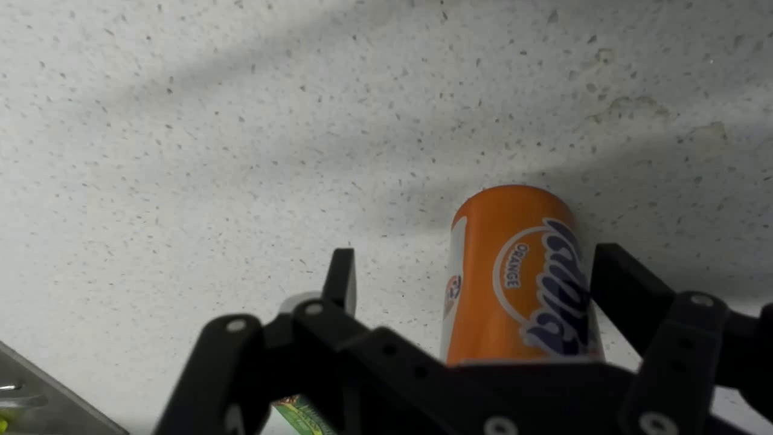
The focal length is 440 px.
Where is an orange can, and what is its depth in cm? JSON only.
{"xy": [516, 310], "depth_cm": 14.0}
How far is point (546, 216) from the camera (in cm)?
17.0
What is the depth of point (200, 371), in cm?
9.3
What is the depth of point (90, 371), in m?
0.392
